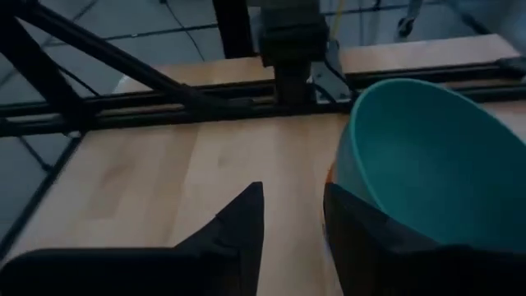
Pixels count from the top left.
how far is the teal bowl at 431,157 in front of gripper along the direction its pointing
10.3 centimeters
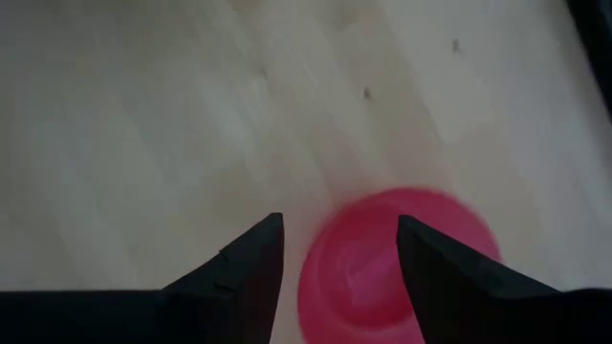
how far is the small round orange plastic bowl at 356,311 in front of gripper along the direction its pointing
6.9 centimeters
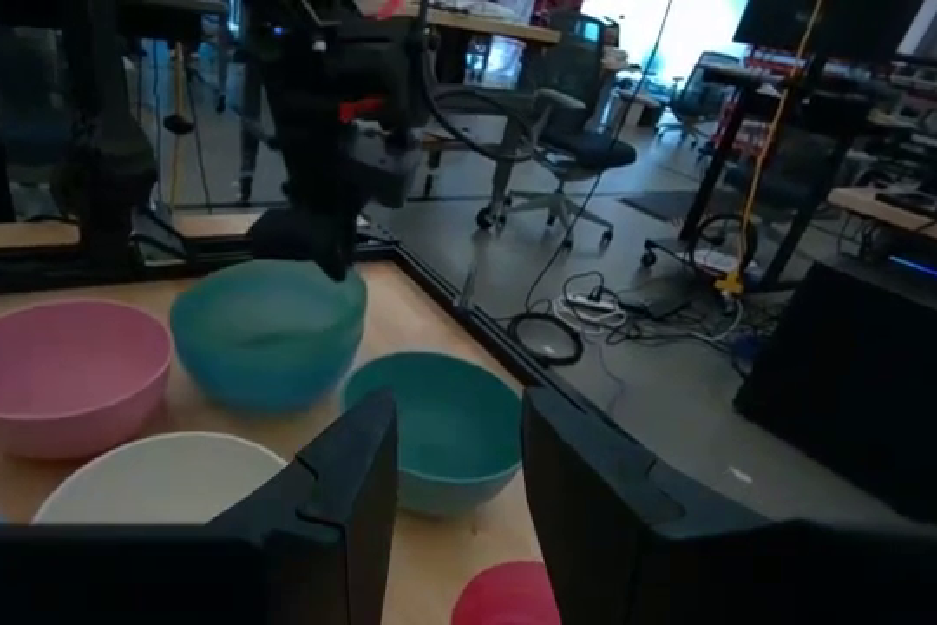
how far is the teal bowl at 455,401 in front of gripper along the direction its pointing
34.1 centimeters
